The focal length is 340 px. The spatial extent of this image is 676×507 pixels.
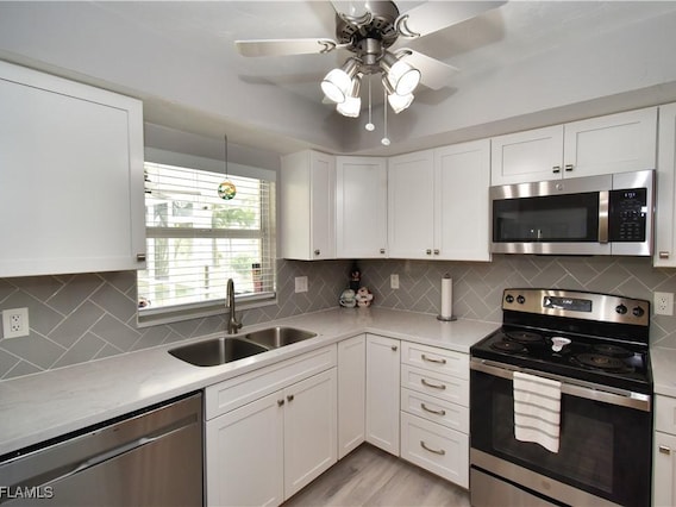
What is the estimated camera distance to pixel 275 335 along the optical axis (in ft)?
7.79

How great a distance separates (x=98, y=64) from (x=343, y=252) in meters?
1.73

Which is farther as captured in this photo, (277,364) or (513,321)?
(513,321)

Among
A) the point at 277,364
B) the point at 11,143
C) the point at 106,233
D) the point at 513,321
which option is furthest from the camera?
the point at 513,321

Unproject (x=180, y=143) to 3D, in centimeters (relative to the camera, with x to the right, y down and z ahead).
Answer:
(-93, -66, 204)

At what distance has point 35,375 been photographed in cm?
155

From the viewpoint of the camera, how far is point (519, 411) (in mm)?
1625

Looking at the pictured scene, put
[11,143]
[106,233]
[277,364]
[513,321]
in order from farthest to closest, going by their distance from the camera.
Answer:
[513,321] → [277,364] → [106,233] → [11,143]

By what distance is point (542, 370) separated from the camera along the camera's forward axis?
159 cm

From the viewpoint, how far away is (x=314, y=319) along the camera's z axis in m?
2.58

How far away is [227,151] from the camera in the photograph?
227 cm

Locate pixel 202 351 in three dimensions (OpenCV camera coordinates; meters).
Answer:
(-0.82, 0.60, 2.08)

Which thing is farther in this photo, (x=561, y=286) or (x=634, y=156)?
(x=561, y=286)

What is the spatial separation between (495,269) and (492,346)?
2.31ft

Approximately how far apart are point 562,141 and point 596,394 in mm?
1298

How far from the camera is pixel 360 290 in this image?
3035mm

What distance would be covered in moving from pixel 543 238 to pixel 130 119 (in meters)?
2.17

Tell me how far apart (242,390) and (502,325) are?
1.72 metres

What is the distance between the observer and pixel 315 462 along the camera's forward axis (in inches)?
79.4

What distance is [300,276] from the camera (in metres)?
2.74

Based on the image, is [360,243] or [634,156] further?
[360,243]

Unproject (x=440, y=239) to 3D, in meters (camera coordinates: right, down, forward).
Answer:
(0.72, -0.09, 2.29)

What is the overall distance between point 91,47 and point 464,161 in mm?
1987
